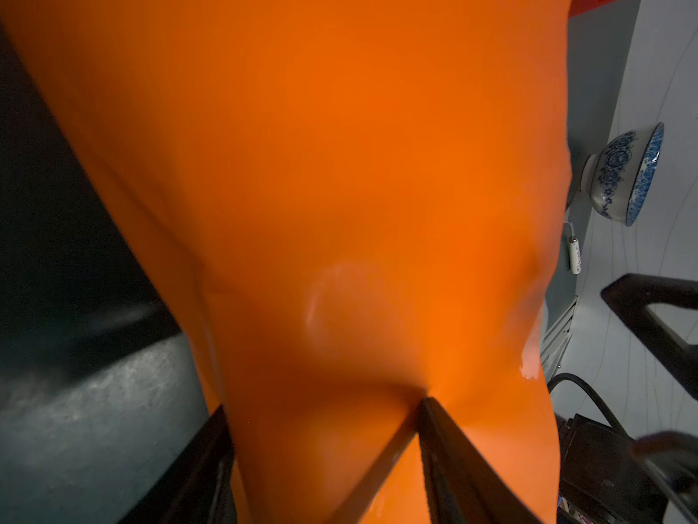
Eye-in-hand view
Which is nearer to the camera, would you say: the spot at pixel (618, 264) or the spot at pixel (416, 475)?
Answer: The spot at pixel (416, 475).
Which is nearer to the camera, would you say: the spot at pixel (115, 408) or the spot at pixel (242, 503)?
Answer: The spot at pixel (242, 503).
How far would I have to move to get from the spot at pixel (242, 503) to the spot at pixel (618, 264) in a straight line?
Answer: 673 millimeters.
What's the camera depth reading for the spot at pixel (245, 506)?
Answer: 75 millimeters.
